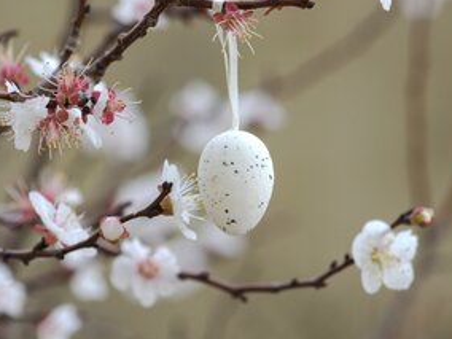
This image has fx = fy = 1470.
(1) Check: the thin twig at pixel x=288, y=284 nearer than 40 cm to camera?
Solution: no
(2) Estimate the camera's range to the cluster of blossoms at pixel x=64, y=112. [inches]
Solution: 18.9
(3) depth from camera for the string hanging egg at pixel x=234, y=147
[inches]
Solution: 18.6
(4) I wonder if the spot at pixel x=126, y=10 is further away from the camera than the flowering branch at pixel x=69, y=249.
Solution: yes
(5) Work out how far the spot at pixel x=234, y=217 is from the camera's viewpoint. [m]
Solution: 0.472
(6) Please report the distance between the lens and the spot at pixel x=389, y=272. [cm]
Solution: 54.7
